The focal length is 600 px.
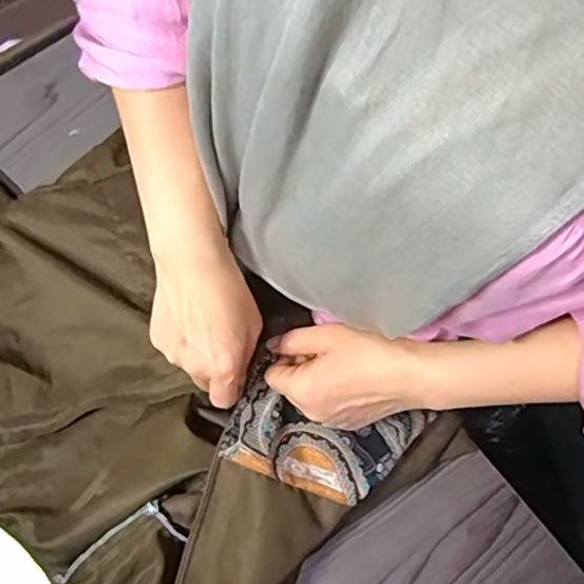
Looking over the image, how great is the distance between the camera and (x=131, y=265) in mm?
559

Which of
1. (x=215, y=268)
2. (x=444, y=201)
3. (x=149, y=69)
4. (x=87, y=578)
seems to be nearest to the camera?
(x=444, y=201)

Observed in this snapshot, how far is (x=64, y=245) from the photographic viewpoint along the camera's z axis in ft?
1.838

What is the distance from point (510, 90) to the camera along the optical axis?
196 mm

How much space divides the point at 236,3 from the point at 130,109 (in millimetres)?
173

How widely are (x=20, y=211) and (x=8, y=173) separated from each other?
0.073 metres

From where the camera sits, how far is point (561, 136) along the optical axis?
19.1 centimetres

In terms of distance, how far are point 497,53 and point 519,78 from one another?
0.034ft

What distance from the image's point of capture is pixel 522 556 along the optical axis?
0.497 m

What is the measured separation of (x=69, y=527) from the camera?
18.51 inches

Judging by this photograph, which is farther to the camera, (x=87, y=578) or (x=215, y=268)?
(x=87, y=578)

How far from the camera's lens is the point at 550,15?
18.2 centimetres

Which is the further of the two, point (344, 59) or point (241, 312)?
point (241, 312)

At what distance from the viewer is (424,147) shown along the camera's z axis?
219mm

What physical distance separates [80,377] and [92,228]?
141mm

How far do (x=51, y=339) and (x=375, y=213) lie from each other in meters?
0.393

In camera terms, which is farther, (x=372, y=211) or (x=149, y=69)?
(x=149, y=69)

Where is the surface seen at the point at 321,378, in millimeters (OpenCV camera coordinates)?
(21, 63, 428)

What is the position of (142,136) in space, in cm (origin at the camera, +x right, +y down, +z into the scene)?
(-9.7, -9.9, 38.8)

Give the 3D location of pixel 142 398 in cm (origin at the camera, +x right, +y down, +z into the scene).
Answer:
(-13.3, 9.5, 51.8)

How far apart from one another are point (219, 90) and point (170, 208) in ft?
0.434

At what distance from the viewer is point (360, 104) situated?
0.766ft

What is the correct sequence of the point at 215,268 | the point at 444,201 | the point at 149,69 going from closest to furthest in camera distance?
the point at 444,201
the point at 149,69
the point at 215,268
